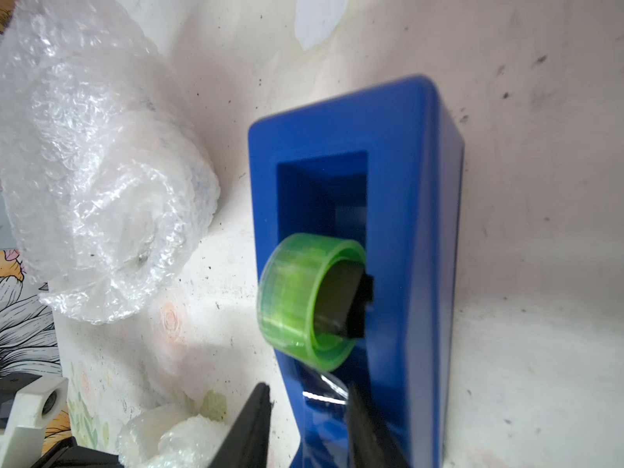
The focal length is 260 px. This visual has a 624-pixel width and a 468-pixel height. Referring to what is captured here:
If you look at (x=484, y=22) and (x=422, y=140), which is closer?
(x=422, y=140)

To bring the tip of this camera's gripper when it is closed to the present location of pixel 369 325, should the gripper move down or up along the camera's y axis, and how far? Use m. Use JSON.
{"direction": "up", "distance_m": 0.029}

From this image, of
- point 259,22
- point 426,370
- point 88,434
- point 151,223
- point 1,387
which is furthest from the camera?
point 88,434

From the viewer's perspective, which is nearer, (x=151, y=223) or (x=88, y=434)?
(x=151, y=223)

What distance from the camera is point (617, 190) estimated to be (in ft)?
0.298

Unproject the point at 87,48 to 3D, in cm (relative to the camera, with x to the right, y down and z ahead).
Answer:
(-12.3, -9.5, 14.5)

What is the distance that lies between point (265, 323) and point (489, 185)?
0.103m

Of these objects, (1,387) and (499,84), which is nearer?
(499,84)

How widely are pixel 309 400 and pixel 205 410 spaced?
204 mm

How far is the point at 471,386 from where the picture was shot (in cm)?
11.9

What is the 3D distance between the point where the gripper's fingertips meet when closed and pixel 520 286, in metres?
0.092

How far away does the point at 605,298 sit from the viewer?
94 millimetres

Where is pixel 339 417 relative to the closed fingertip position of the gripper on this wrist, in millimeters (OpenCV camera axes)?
(11, 12, 5)

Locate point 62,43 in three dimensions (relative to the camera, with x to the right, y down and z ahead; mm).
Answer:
(-133, -95, 141)

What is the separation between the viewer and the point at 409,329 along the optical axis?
0.239ft

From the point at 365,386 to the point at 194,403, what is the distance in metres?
0.250

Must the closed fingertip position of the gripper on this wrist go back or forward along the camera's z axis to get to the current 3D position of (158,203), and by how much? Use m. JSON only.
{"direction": "forward", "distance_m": 0.042}

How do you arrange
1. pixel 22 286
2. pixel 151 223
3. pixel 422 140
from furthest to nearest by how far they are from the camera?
1. pixel 22 286
2. pixel 151 223
3. pixel 422 140

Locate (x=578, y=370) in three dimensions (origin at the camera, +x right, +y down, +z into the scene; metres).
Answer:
(0.101, 0.048, 0.098)

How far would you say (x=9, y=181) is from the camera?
5.85 inches

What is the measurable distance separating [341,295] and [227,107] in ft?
0.570

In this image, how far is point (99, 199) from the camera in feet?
0.427

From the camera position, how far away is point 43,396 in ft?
0.706

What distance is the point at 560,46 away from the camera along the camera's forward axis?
0.097m

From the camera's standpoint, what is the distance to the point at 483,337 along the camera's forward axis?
0.115m

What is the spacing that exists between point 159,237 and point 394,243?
133mm
